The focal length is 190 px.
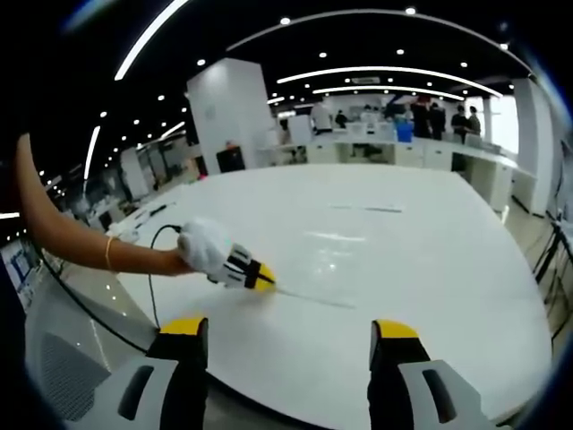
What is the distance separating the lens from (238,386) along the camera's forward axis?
0.199 m

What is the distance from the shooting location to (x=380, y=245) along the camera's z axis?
0.418m

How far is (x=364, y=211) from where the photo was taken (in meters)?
0.567

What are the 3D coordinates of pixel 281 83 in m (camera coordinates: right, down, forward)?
(-0.154, -3.715, 3.766)

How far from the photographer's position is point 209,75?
1951 mm

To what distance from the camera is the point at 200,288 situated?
398mm

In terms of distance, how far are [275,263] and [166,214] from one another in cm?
86.1

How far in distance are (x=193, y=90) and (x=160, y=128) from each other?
205.7cm

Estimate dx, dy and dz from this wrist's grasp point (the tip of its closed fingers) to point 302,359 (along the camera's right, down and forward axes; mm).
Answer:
(10, 135, 103)

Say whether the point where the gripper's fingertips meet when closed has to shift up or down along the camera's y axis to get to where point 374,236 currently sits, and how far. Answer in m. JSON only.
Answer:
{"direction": "up", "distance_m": 0.039}

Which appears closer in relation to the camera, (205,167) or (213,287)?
(213,287)

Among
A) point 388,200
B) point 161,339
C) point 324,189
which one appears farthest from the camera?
point 324,189

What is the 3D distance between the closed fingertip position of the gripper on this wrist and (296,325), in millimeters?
190

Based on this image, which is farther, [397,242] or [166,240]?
[166,240]

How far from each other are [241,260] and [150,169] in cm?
479.1

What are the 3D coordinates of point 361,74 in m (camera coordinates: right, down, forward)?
(1.823, -3.842, 3.246)

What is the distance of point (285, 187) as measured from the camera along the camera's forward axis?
0.899 meters

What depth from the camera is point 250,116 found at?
2480 mm

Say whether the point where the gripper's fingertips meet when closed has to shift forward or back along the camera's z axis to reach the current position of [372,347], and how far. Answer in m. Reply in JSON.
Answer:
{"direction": "back", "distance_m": 0.045}

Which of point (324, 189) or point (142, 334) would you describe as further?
point (324, 189)

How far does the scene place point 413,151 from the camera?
1813mm

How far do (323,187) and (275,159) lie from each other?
7.988 feet

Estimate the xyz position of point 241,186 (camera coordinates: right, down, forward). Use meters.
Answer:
(-0.269, -0.250, 1.059)

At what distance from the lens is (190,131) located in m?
2.882

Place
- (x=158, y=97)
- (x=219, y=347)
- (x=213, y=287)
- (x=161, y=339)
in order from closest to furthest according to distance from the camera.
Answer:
(x=161, y=339) < (x=219, y=347) < (x=213, y=287) < (x=158, y=97)

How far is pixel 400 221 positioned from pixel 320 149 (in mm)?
2089

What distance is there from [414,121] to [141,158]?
6.302m
